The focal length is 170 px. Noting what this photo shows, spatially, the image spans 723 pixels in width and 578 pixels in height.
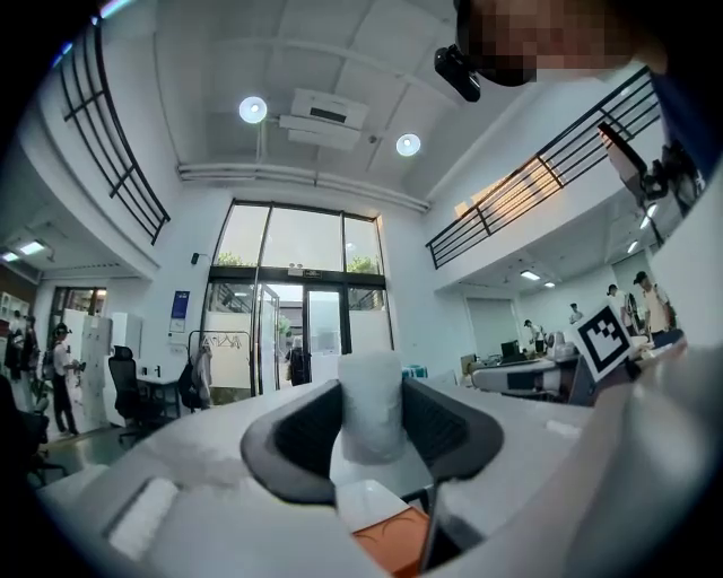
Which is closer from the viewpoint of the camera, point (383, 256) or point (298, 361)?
point (298, 361)

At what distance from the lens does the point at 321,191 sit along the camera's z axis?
11.286 feet

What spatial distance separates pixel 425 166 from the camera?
3.869 m

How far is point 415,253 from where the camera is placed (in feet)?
12.892

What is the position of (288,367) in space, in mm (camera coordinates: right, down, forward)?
(-1309, 1252, 2605)

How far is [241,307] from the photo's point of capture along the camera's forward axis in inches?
101.27

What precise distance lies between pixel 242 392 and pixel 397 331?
287.4cm

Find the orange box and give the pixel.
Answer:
(390, 544)

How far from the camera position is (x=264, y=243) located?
10.036 ft

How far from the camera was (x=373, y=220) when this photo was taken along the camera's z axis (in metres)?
4.220

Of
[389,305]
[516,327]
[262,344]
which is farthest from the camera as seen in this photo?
[516,327]

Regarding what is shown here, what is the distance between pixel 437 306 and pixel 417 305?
57.9 cm

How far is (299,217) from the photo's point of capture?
138.86 inches

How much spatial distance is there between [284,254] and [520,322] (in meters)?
7.651

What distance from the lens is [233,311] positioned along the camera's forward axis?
2.504m

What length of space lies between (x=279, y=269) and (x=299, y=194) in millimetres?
1741

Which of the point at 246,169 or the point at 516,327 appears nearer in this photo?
the point at 246,169

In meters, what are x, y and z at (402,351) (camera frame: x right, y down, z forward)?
(0.690, 1.109, 3.112)
